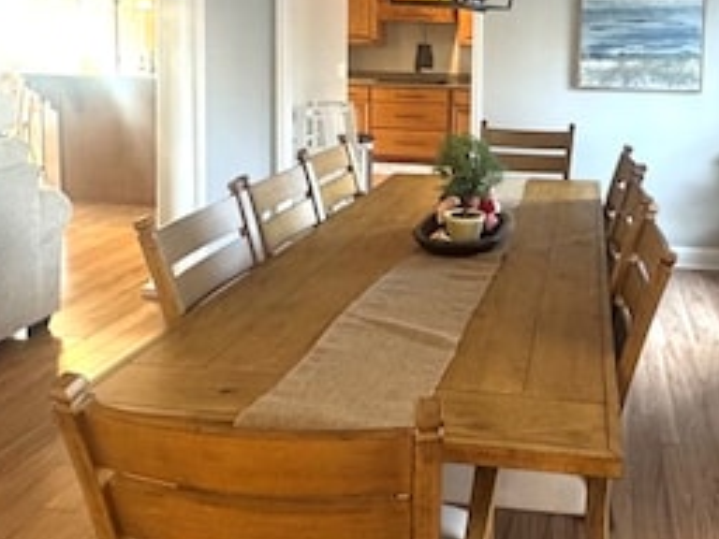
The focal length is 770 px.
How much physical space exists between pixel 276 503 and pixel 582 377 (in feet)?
2.23

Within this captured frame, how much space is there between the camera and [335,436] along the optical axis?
95 cm

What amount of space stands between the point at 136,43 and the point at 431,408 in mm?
9686

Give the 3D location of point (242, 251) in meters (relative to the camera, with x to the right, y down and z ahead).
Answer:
(-0.30, -0.07, 2.28)

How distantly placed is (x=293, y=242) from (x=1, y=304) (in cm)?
176

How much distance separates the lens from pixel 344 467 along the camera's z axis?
98 centimetres

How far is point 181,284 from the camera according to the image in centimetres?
193

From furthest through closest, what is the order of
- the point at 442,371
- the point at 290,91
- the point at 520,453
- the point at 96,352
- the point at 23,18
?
the point at 23,18, the point at 290,91, the point at 96,352, the point at 442,371, the point at 520,453

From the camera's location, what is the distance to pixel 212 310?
194 centimetres

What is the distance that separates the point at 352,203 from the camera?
2.99m

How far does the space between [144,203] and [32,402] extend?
3.46 metres

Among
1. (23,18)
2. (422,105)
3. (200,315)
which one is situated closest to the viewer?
(200,315)

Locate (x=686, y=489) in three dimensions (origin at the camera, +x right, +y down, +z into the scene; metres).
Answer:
(1.06, 0.69, 2.47)

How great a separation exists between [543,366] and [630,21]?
132 inches

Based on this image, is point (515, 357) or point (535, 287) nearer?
point (515, 357)

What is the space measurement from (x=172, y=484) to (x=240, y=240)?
1273 millimetres

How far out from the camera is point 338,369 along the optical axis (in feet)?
5.24

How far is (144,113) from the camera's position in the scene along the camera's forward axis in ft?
20.8

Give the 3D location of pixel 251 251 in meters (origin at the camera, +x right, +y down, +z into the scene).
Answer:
(-0.28, -0.07, 2.32)

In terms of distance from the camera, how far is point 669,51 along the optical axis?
4156mm

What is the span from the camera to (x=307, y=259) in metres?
2.30

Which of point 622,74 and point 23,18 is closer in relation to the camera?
point 622,74

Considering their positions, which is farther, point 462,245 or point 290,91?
point 290,91
